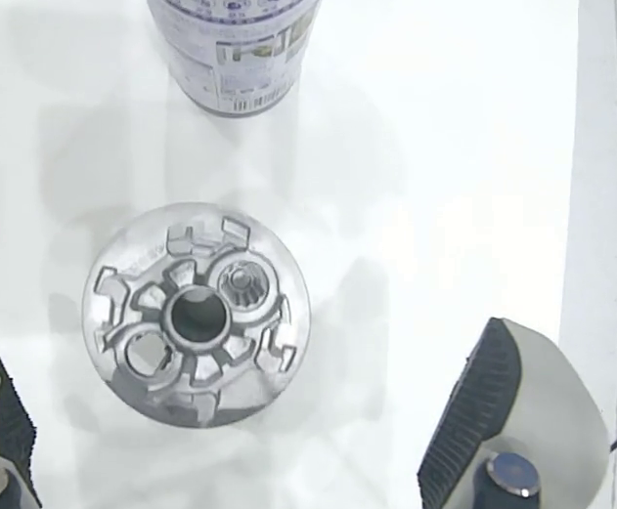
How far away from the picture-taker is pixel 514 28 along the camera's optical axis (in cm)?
18.8

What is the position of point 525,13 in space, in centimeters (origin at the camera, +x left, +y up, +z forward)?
(-7.8, 8.7, 18.8)

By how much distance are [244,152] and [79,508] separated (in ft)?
0.512

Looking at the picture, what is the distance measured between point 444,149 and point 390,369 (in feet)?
0.283

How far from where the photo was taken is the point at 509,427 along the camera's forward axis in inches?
3.06

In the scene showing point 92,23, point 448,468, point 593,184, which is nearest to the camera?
point 448,468

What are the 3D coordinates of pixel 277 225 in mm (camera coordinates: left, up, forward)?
(14, 8, 179)

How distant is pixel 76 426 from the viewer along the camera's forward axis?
0.172 m

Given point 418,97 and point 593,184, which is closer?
point 418,97

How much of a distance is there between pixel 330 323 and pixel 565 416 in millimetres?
108

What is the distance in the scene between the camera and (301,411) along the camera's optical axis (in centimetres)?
18.4

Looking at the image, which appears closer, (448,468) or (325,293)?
(448,468)

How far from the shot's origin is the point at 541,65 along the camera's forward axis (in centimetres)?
18.9

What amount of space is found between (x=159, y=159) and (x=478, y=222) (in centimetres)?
12.2

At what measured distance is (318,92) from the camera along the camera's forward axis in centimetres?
17.9

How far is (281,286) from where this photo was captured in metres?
0.127

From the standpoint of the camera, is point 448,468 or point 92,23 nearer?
point 448,468

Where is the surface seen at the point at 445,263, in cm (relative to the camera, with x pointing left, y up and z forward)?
(-5.0, -0.7, 18.8)

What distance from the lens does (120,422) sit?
6.88 inches

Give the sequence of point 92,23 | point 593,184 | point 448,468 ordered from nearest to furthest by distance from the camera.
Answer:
point 448,468 < point 92,23 < point 593,184

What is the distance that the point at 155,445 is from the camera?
0.579 ft

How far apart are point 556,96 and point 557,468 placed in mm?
155

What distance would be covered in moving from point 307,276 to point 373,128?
60mm
